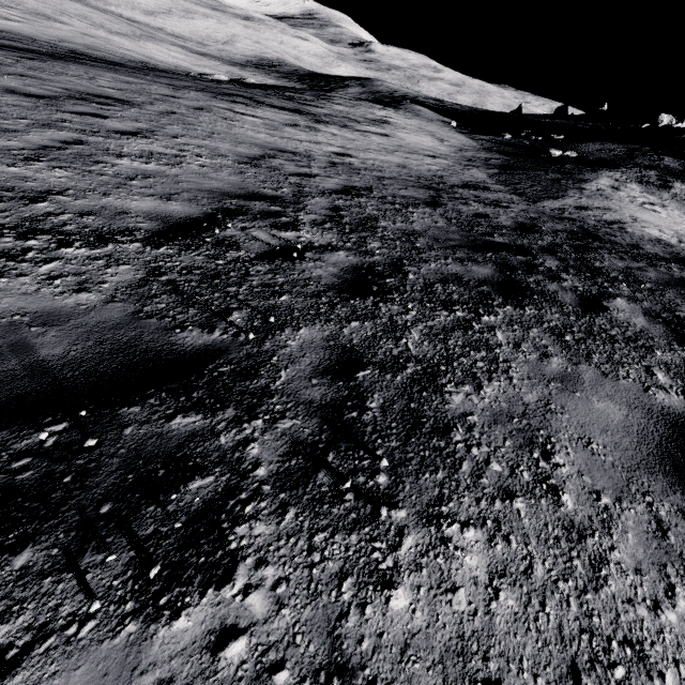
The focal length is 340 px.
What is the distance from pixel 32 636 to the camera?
1170 mm

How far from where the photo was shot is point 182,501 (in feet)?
5.23

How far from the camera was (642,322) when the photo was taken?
4.45 metres

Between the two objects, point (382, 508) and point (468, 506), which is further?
point (468, 506)

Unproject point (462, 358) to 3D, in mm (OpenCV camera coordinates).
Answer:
(1051, 135, 2990)

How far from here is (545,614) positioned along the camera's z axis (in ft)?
4.99

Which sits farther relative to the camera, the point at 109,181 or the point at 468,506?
the point at 109,181

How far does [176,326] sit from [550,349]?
345 centimetres

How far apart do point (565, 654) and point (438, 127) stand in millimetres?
29953

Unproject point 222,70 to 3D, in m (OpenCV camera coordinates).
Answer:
(-20.09, -45.46, 57.16)

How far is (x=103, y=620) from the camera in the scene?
123 centimetres

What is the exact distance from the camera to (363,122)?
16719mm

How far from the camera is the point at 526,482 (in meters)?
2.04

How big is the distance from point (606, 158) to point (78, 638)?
31.3 meters

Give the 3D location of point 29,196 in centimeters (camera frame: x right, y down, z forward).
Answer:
(-337, -157, 369)

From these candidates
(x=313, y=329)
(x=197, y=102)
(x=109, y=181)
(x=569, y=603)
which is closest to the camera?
(x=569, y=603)

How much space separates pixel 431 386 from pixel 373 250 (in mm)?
2687

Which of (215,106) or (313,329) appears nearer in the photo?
(313,329)

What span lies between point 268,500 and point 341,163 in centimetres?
973

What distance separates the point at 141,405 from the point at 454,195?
939 centimetres

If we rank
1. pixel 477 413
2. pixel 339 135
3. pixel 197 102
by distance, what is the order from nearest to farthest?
1. pixel 477 413
2. pixel 197 102
3. pixel 339 135

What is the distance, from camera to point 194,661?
1191 millimetres

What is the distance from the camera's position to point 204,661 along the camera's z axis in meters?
1.20
